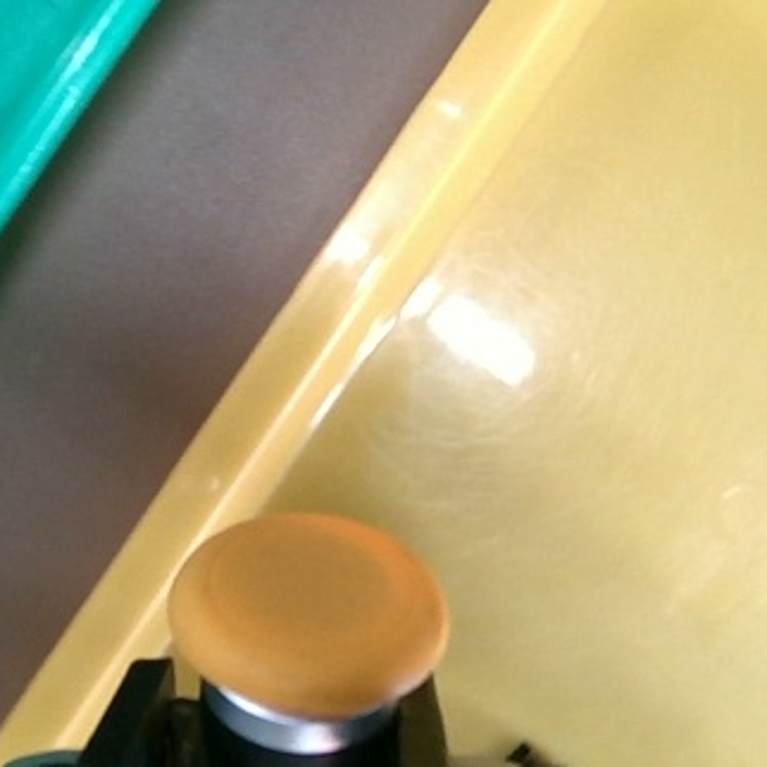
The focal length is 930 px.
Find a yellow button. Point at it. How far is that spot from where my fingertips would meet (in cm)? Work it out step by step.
Where the fingertips would meet: pixel (285, 720), depth: about 16.4 cm
Yellow button: pixel (306, 613), depth: about 13.5 cm
Forward = object depth - fingertip depth = 13.5 - 16.4 = -2.9 cm
Right of the fingertips: about 0.5 cm
Down from the fingertips: about -2.6 cm
Total distance = sqrt(forward^2 + right^2 + down^2) = sqrt((-2.9)^2 + 0.5^2 + (-2.6)^2) = 3.9 cm
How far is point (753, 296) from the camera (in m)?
0.239
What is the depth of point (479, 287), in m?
0.234
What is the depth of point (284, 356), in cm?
21.4
